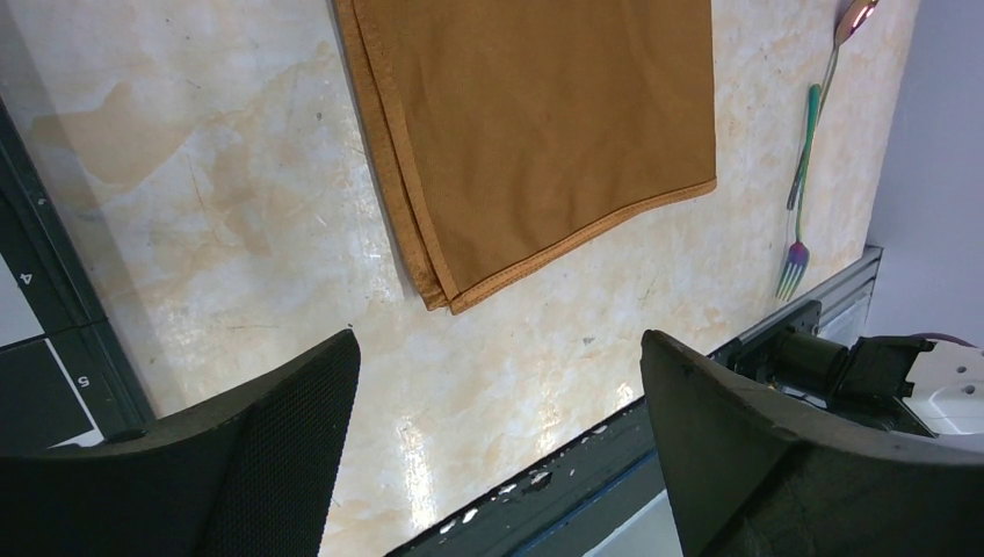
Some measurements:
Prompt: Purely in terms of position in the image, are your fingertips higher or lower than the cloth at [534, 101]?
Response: lower

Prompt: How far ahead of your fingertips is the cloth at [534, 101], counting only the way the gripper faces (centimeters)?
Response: 16.4 cm

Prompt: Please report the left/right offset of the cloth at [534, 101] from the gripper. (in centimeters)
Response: 1.8 cm right

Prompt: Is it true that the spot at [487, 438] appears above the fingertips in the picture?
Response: no

